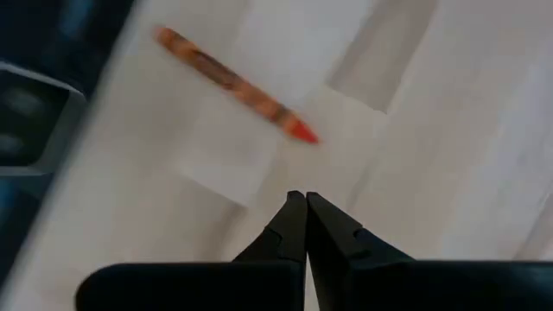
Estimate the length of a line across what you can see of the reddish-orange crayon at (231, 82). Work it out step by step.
Real size ≈ 9.6 cm
Edge pixels: (157, 31), (318, 142)
Size in the image = sqrt((318 - 157)^2 + (142 - 31)^2) = 196 px
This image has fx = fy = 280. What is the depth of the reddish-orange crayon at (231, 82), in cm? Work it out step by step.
Depth = focal length * real size / size in the image = 280 * 9.6 / 196 = 13.7 cm
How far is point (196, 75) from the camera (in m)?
0.14
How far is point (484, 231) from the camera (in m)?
0.13
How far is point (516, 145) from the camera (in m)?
0.13
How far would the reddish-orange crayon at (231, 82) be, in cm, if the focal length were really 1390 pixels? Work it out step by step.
Depth = focal length * real size / size in the image = 1390 * 9.6 / 196 = 68.1 cm
